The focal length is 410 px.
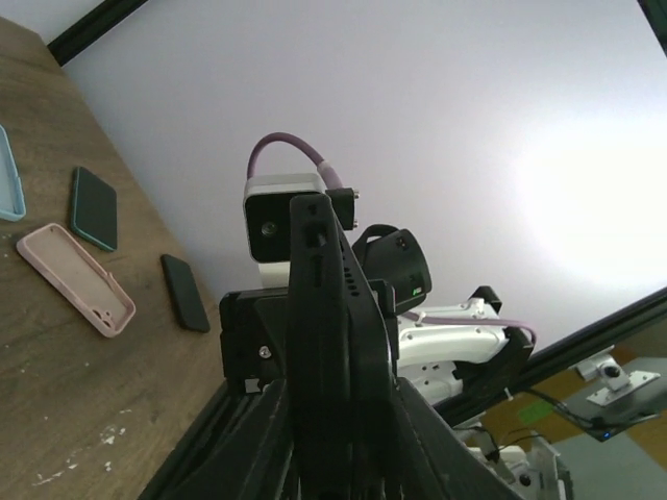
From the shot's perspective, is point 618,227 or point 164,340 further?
point 618,227

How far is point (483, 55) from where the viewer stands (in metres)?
0.750

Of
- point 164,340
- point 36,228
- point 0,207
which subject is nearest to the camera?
point 0,207

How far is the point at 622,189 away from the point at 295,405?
892 mm

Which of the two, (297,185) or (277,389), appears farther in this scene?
(297,185)

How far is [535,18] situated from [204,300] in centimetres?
80.0

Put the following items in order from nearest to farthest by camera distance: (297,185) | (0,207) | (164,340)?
(297,185), (0,207), (164,340)

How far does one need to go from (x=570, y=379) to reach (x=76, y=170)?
38.82 inches

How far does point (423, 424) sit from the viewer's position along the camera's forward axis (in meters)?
0.068

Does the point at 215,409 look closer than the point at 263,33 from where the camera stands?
Yes

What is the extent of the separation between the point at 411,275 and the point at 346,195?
124 millimetres

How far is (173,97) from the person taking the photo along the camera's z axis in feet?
2.619

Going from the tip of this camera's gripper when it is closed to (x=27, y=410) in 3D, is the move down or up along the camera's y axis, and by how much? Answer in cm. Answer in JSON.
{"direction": "down", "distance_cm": 10.8}

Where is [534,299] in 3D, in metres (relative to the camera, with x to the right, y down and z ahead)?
(0.391, 0.091, 0.808)

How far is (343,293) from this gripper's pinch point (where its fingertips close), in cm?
2.5

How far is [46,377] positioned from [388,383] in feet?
1.459

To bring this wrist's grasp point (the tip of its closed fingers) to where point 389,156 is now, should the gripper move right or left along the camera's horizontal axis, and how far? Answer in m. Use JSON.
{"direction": "right", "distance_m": 0.098}

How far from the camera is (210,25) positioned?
0.773 m

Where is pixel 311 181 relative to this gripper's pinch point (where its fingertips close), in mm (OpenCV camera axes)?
(-14, -72, 117)

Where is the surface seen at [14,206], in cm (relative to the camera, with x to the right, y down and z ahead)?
(-37.9, -5.5, 47.2)

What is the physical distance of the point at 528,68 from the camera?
0.748 m

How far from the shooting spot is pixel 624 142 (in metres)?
0.756

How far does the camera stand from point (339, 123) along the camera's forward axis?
78.3 centimetres

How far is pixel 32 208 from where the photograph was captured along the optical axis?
19.75 inches

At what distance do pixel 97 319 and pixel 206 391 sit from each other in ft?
0.673

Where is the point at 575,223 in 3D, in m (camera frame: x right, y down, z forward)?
(0.459, -0.058, 0.781)

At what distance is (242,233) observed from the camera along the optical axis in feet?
2.717
